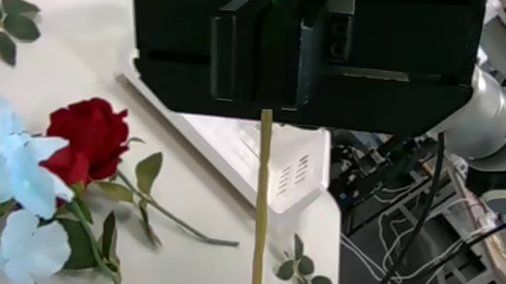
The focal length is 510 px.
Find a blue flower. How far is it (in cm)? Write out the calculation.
Position in the image: (23, 252)
Edge pixels: (2, 269), (58, 224)
Size in pixels = √((58 − 2)² + (269 − 224)²) = 72 px
True size ≈ 4.8 cm
Distance = focal length × true size ÷ size in pixels = 510 × 4.8 ÷ 72 = 34.0 cm
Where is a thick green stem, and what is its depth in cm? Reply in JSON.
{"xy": [75, 210], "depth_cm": 45.5}
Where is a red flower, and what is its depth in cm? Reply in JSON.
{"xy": [95, 140], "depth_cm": 49.9}
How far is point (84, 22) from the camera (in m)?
0.757
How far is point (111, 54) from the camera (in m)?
0.762
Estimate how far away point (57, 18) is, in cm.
70.5
